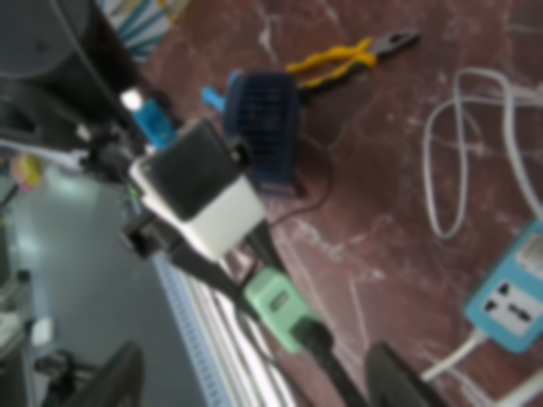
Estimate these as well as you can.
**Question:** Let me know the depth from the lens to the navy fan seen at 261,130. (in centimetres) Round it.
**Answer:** That's 31 centimetres.

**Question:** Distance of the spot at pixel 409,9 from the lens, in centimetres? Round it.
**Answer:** Approximately 38 centimetres.

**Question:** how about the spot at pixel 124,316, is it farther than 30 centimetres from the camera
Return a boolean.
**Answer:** True

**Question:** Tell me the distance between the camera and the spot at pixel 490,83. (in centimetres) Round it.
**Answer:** Around 33 centimetres.

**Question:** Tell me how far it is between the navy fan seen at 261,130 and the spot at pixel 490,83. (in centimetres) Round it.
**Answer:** Estimated: 26 centimetres.

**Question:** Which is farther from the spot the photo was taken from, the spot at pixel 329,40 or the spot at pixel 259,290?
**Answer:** The spot at pixel 329,40, I'd say.

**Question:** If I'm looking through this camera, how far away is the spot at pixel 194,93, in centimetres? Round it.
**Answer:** Roughly 53 centimetres from the viewpoint.

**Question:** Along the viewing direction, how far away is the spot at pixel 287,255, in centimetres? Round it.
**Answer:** Its depth is about 40 centimetres.

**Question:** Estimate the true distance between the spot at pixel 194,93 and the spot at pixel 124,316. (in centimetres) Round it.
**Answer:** Roughly 41 centimetres.

